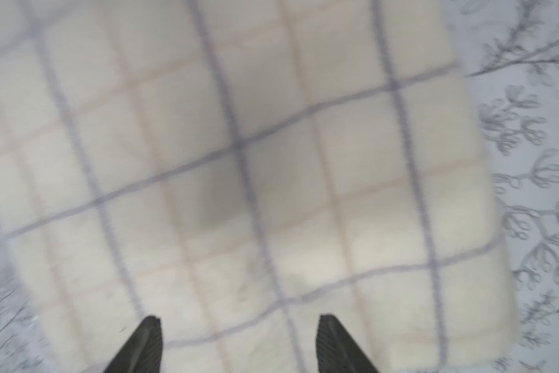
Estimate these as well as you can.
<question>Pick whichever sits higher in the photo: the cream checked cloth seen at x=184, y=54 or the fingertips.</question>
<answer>In the photo, the cream checked cloth seen at x=184, y=54 appears higher than the fingertips.</answer>
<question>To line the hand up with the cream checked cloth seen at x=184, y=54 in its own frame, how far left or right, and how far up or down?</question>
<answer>You'd move 2.3 cm left and 6.7 cm up.</answer>
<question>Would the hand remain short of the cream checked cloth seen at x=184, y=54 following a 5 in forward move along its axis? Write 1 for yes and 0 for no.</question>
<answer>0</answer>
